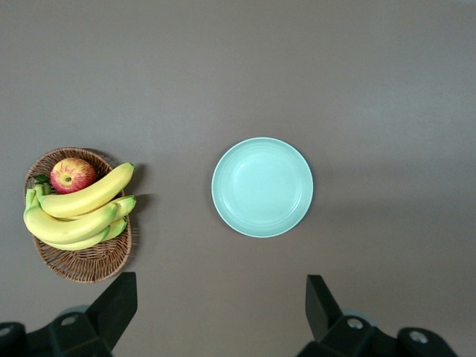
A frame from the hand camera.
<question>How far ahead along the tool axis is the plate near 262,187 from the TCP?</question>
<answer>The gripper's remaining advance to be level with the plate near 262,187 is 16.6 in.</answer>
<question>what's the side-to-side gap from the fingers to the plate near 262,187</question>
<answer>The lateral move that lines the hand up with the plate near 262,187 is 2.1 in right.</answer>
